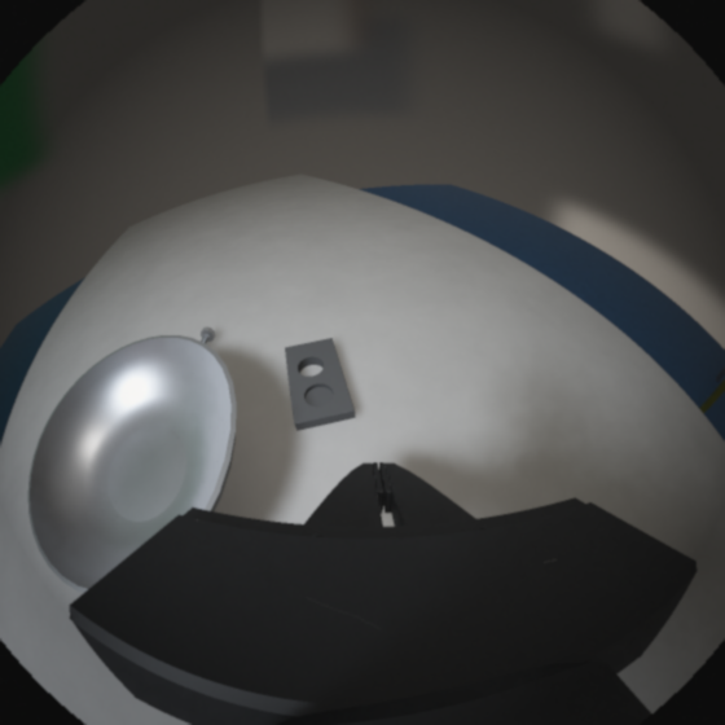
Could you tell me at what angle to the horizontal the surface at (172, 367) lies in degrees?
50 deg

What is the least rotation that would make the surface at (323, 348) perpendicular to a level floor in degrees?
90 deg

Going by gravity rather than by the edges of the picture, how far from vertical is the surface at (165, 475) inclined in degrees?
90 deg

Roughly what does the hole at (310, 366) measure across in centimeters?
1.9 centimetres

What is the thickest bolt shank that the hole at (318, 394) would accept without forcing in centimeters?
1.9 centimetres

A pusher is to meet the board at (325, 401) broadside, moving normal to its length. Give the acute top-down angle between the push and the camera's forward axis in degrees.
75 deg

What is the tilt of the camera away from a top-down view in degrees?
44 deg

